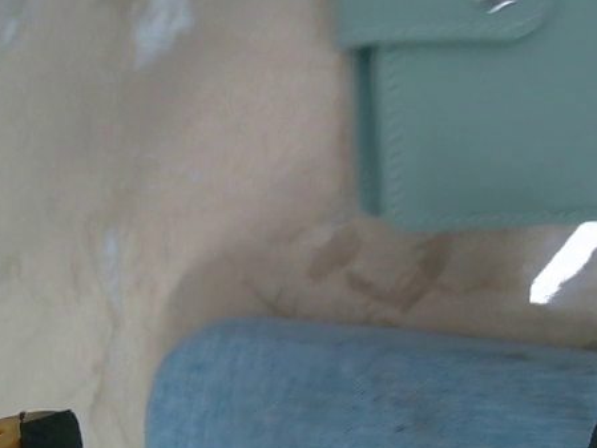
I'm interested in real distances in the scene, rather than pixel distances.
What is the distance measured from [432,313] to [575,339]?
0.041 metres

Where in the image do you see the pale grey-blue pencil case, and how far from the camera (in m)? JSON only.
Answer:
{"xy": [438, 446], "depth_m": 0.113}

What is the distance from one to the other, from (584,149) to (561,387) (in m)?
0.055

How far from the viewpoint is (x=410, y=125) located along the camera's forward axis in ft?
0.395

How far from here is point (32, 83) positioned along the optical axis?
0.496ft

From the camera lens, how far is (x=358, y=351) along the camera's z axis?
120mm

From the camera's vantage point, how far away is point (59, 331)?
16.2 cm

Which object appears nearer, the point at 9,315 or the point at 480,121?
the point at 480,121

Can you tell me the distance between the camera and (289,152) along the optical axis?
0.469 ft

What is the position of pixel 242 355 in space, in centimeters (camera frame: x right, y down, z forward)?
(-1.3, 3.2, 12.5)

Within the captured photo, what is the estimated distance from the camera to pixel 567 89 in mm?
114

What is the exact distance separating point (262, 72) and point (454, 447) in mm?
105

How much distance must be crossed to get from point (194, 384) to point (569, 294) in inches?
4.03

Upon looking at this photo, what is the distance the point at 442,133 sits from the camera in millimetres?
119

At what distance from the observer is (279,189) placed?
0.145 meters

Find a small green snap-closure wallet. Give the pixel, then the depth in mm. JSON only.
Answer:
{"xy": [517, 93], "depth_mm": 116}

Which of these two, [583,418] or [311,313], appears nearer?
[583,418]

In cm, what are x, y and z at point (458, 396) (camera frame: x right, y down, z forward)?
(3.6, 3.9, 11.2)
